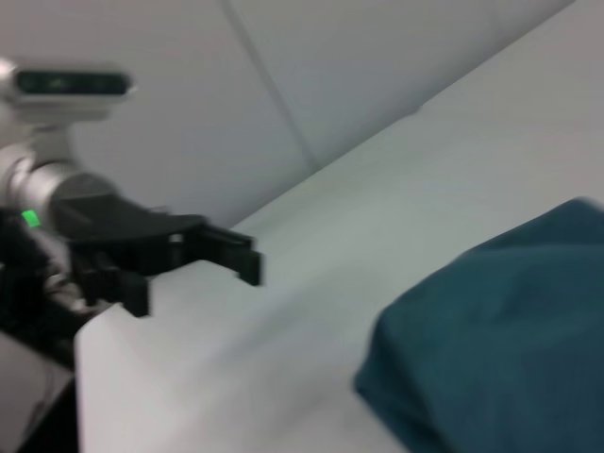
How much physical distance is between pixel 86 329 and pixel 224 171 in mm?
286

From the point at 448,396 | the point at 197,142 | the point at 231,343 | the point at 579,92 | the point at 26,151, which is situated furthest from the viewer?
the point at 197,142

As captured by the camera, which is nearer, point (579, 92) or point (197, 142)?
point (579, 92)

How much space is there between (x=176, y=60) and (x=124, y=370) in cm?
41.3

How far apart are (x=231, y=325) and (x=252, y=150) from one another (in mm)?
343

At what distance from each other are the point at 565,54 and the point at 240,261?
1.973 feet

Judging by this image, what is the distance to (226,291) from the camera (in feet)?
2.133

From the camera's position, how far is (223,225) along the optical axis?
2.804 feet

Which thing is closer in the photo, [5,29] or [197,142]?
[5,29]

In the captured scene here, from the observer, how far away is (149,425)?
0.494m

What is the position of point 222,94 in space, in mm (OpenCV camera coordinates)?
(-121, -189, 809)

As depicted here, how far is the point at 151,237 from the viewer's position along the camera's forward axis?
0.365m

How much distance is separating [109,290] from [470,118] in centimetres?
53.8

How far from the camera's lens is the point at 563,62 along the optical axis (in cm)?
74.2

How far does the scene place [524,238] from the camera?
1.504ft

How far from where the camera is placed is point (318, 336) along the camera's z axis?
483 millimetres

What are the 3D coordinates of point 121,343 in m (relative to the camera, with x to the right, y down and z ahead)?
(-0.217, 0.133, 0.671)

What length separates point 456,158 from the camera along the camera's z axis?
652mm

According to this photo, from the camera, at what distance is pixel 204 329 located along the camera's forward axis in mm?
596

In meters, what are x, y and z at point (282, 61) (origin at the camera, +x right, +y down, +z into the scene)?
(-0.036, -0.241, 0.826)

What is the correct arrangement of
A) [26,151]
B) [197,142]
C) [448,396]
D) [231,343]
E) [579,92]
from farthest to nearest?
1. [197,142]
2. [579,92]
3. [231,343]
4. [26,151]
5. [448,396]

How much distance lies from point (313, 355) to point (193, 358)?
15.0 centimetres

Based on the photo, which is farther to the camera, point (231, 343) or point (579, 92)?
point (579, 92)
